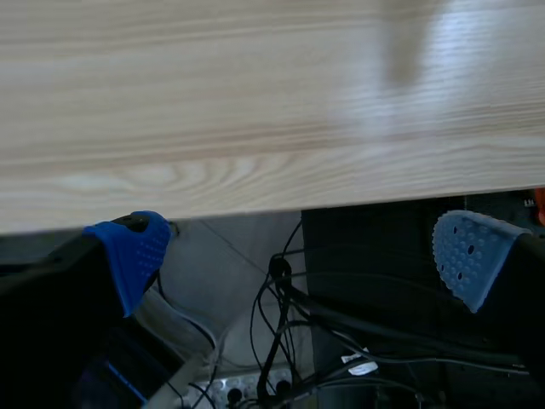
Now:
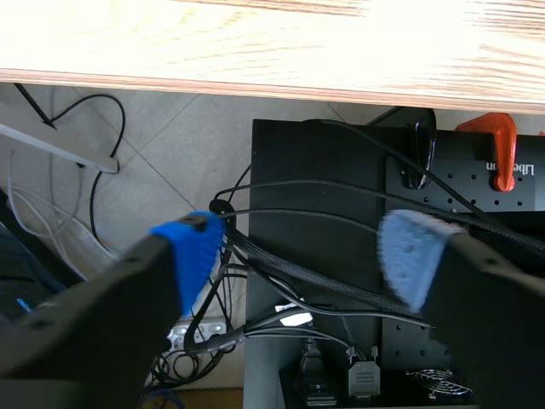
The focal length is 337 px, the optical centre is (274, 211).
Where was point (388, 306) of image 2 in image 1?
[450, 350]
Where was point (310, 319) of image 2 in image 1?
[376, 367]
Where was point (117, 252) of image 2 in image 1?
[182, 309]
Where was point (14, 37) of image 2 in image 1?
[146, 198]
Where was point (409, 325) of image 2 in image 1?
[473, 368]
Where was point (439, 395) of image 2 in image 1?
out of view
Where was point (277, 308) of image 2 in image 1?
[343, 359]
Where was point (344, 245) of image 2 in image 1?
[397, 294]
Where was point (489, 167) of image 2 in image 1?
[527, 204]
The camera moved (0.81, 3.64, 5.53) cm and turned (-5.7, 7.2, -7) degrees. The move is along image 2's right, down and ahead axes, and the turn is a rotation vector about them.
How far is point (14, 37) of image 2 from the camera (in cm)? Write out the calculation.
Match in image 1: (146, 198)
Lens distortion: small
Corrected for the turn = (146, 198) rotated by (5.7, -7.2, 7) degrees = (98, 143)
Disparity in y = 143 - 37 = 106 px
Pixels from centre = 143 - 211 = -68 px
Depth = (focal length * move down - pixels from centre * move ahead) / disparity = (337 * 3.64 - (-68) * 5.53) / 106 = (1226.68 - (-376.04)) / 106 = 1602.72 / 106 = 15.1 cm
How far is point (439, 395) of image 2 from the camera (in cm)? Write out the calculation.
Match in image 1: out of view, so can't triangulate
Depth by eye: about 33.9 cm
